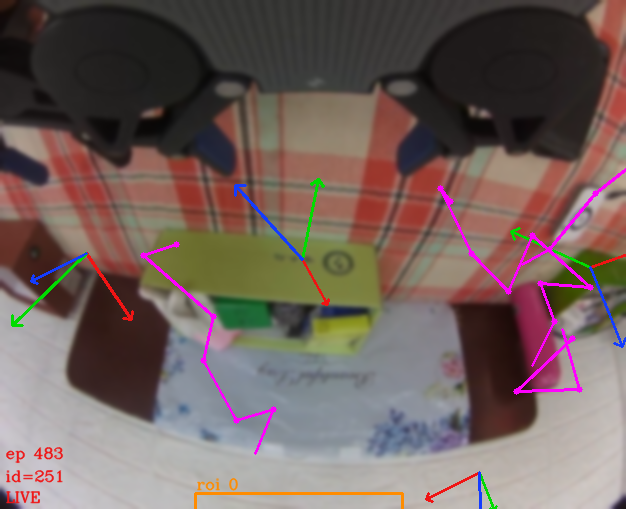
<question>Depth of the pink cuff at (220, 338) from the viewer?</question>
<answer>Somewhere near 37.0 cm.</answer>
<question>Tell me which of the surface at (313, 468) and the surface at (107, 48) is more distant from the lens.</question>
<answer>The surface at (313, 468) is the farther one.</answer>
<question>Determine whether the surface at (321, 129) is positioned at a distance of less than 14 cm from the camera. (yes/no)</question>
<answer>No</answer>
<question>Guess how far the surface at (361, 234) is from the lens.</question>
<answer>Somewhere near 33.4 cm.</answer>
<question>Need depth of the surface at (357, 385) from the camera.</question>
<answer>I'd estimate 38.3 cm.</answer>
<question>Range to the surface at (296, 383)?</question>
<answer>It's about 38.1 cm away.</answer>
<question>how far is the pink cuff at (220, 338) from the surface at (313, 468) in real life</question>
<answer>Roughly 23.2 cm in a straight line.</answer>
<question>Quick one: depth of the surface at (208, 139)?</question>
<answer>Approximately 10.5 cm.</answer>
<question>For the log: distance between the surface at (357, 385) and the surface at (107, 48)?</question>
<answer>roughly 43.5 cm</answer>
